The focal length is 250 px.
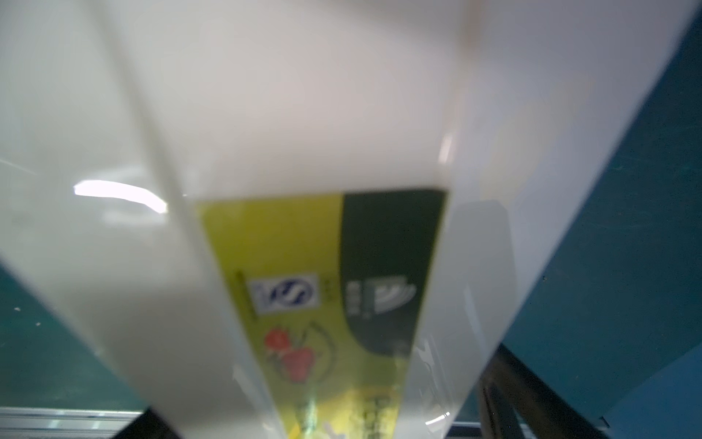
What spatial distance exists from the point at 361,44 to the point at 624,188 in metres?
0.223

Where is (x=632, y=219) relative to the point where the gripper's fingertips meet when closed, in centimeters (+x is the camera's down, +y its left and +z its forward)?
(-4.4, -20.2, 8.1)

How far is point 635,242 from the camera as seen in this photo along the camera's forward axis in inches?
7.36

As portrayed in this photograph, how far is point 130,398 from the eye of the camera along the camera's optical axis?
234mm

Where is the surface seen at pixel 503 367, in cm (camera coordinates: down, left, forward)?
(4.6, -4.8, 7.7)

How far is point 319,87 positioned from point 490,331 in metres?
0.069

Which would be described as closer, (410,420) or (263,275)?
(263,275)

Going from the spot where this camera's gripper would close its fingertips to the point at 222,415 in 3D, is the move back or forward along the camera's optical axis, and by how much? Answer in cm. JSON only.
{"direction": "back", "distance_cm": 2.7}

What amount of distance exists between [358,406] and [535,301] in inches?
8.53

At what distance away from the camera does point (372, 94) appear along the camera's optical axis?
3.2 cm

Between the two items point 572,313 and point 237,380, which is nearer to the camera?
point 237,380

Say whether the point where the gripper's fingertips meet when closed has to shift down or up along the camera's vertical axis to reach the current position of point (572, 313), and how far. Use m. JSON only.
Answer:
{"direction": "down", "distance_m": 0.038}

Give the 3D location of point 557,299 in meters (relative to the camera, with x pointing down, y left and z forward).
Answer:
(0.073, -0.179, 0.213)

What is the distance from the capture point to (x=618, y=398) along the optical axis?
1.030 feet

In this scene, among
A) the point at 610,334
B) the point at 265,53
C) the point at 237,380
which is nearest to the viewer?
the point at 265,53

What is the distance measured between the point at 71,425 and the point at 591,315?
518 millimetres

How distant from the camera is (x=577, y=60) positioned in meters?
0.033

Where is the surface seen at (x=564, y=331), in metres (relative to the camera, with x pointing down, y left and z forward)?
(0.111, -0.208, 0.238)

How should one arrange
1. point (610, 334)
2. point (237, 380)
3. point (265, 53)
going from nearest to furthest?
point (265, 53), point (237, 380), point (610, 334)

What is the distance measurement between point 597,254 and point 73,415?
1.602ft

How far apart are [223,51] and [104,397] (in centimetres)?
34.4

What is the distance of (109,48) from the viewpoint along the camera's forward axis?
3.0cm

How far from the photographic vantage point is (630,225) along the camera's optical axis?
0.178 metres

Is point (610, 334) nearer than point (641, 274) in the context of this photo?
No

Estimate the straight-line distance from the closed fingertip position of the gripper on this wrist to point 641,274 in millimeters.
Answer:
266

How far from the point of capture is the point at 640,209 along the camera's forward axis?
0.562 ft

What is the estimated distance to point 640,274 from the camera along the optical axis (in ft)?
0.672
